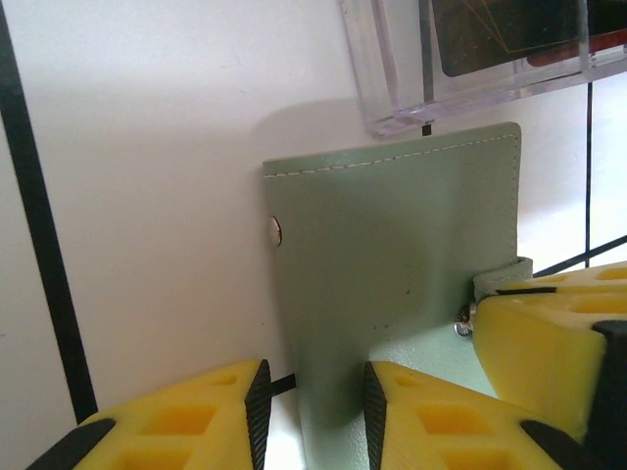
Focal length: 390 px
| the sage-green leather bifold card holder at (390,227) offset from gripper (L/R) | 17 mm right |
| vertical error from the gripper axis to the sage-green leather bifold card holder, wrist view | 34 mm up |
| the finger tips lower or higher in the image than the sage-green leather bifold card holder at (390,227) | lower |
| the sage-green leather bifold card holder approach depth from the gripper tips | 13 mm |
